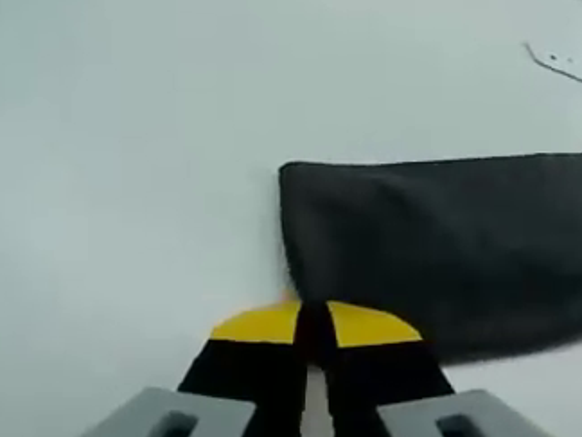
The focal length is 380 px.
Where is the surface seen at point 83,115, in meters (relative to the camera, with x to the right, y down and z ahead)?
(-0.126, -0.056, 0.199)

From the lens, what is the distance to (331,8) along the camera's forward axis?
0.33m

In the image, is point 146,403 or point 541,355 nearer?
point 146,403

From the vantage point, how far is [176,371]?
12.4 centimetres

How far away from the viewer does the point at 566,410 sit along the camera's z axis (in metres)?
0.11

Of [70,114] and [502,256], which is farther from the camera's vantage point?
[70,114]

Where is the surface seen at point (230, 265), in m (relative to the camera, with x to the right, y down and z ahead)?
(-0.024, 0.019, 0.153)

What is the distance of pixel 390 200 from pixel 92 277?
5.30 inches

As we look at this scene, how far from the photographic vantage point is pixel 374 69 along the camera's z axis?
0.26 meters

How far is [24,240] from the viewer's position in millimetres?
144

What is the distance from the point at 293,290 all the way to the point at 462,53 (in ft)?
0.91

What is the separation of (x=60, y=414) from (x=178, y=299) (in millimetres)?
68

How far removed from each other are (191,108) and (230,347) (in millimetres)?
158

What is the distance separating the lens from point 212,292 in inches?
5.71

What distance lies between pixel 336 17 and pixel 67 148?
0.26 meters

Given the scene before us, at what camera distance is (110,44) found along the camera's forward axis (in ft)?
0.83

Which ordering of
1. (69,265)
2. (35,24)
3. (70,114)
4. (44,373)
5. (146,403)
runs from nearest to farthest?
(146,403) < (44,373) < (69,265) < (70,114) < (35,24)

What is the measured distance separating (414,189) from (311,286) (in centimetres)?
7.2

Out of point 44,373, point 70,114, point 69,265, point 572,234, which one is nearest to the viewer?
point 44,373

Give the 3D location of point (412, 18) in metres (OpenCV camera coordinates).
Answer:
(0.124, -0.199, 0.333)

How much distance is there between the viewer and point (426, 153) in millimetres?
205

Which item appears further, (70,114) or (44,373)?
(70,114)

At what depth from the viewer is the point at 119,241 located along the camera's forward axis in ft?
0.50
